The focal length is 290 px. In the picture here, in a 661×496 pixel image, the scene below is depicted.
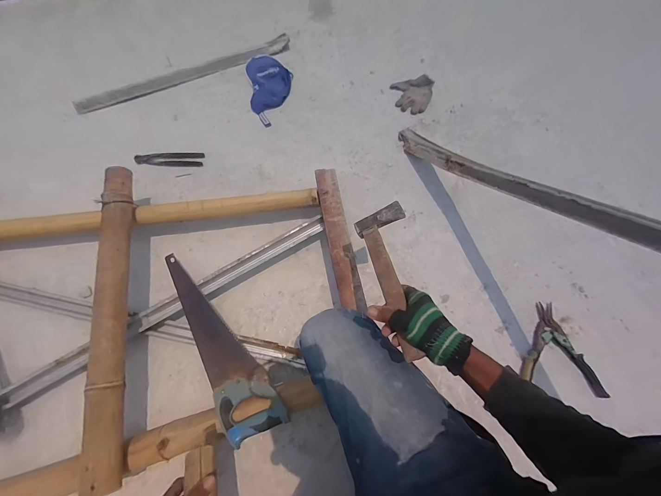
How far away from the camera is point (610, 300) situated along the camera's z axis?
950mm

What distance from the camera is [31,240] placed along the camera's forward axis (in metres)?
0.823

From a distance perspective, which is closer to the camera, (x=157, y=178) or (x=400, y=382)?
(x=400, y=382)

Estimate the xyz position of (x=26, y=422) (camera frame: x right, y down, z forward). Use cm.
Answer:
(-72.9, 41.7, 70.0)

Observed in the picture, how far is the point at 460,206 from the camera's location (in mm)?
898

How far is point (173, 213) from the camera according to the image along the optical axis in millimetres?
796

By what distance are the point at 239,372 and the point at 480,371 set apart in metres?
0.491

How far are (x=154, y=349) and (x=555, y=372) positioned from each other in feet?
3.404

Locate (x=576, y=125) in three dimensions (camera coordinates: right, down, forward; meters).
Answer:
(0.834, -0.414, 0.990)

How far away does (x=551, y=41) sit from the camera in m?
0.923

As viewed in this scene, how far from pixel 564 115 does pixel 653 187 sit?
0.364 m

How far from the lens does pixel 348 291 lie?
714 millimetres

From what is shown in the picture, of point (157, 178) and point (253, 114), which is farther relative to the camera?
point (253, 114)

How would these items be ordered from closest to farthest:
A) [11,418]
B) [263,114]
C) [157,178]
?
[11,418]
[157,178]
[263,114]

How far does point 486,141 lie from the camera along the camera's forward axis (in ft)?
3.371

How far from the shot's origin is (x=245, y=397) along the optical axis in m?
0.627

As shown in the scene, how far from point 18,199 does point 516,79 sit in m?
1.663

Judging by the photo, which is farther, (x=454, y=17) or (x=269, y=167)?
(x=454, y=17)

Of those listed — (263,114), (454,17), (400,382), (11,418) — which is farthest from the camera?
(454,17)

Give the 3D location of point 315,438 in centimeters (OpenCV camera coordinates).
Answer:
(-3.6, 45.2, 69.2)

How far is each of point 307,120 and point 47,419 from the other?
3.558ft

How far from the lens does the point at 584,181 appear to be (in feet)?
3.230

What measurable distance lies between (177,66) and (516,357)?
1.481 meters
